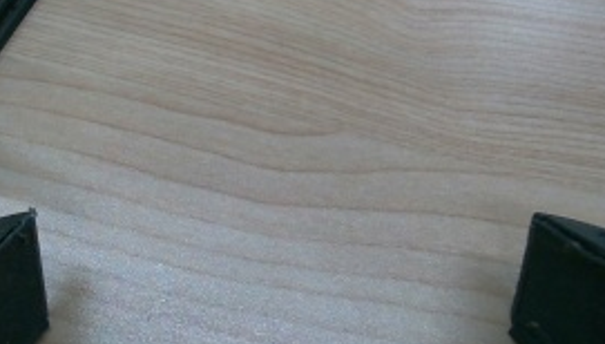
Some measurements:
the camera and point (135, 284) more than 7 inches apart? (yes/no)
no

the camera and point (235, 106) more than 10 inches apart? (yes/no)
no

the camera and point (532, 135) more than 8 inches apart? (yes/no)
no

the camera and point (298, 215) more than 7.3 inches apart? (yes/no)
no

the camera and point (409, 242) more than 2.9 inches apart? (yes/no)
yes

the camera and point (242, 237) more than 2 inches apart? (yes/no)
yes

